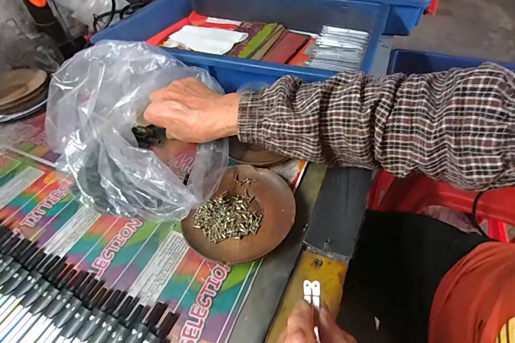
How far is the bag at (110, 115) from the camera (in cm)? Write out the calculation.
Endpoints: (46, 140), (228, 141)
Real size: about 20.9 cm
Apparent size = sqrt((228 - 46)^2 + (141 - 140)^2) = 182 px
Focal length: about 290 px
Distance = focal length * real size / apparent size = 290 * 20.9 / 182 = 33.3 cm
